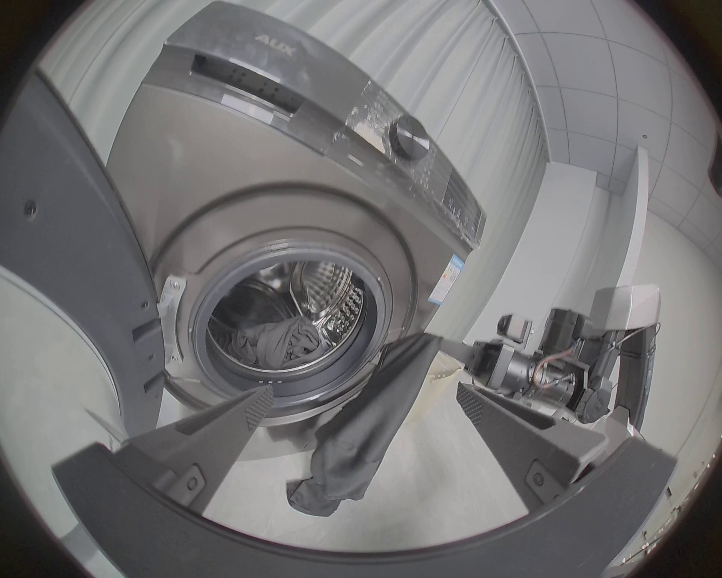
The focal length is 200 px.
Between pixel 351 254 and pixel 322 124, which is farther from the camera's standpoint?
pixel 351 254

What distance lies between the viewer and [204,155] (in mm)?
129

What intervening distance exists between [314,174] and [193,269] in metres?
0.171

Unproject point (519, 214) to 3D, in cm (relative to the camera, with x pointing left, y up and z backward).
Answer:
(-175.6, 81.1, -170.7)

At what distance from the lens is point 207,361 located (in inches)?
8.91

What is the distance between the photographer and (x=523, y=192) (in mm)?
1580

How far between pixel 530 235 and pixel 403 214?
8.742ft

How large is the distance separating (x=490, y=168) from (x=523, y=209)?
3.445ft

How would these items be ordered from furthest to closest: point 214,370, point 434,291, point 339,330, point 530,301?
point 530,301
point 339,330
point 434,291
point 214,370

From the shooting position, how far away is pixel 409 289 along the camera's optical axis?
0.366 m

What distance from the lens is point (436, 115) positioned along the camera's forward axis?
0.760 metres

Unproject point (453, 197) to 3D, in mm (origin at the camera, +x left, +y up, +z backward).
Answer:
(-161, 158, -301)

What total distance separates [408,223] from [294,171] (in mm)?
177

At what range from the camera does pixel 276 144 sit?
0.512 ft

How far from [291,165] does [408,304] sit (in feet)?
1.027

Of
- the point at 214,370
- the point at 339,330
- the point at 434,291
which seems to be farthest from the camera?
the point at 339,330

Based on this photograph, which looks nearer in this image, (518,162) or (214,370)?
(214,370)

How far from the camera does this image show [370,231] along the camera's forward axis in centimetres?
27.0

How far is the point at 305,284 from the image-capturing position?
57.6cm

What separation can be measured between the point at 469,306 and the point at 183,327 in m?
2.227

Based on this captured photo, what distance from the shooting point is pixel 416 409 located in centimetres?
78.3

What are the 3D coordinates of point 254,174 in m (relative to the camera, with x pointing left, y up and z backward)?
(0.105, 0.112, -0.162)

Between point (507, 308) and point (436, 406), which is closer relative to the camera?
point (436, 406)
